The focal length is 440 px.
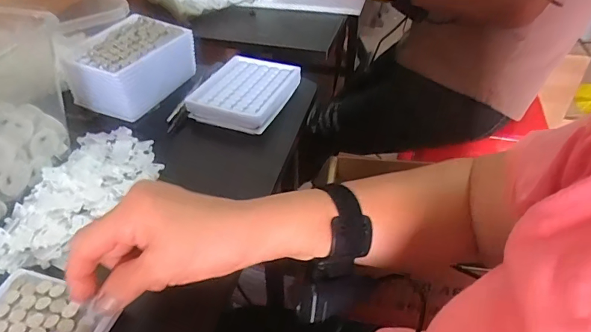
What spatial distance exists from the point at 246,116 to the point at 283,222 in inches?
8.30

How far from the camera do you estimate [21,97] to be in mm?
488

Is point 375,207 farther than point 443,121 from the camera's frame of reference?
No

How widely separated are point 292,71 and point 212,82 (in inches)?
4.11

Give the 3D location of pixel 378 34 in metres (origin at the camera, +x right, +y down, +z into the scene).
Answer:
(0.471, -0.748, 2.479)

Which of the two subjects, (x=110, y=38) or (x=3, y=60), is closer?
(x=3, y=60)

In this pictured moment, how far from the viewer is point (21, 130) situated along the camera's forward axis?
1.406ft

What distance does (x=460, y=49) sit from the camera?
837 millimetres

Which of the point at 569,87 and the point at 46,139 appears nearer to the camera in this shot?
the point at 46,139

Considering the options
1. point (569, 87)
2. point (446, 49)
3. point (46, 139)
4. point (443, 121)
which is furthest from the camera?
point (569, 87)

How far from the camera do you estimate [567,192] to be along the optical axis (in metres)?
0.215

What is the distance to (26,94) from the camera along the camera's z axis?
0.487 meters

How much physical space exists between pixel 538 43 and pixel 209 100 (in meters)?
0.632

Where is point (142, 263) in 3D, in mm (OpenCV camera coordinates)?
(-97, 61, 275)

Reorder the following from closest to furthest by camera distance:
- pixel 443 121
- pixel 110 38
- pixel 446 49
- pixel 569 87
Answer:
pixel 110 38
pixel 446 49
pixel 443 121
pixel 569 87

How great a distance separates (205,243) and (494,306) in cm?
17.2

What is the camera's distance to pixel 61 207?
391mm

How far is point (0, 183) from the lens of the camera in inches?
15.36

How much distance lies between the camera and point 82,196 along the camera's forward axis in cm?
39.9

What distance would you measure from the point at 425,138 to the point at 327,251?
74.4 cm

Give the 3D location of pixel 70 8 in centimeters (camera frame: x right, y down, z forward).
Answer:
(-34.7, -24.2, 67.1)

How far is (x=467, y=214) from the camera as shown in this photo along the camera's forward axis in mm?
353

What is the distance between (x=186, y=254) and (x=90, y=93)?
1.079 feet
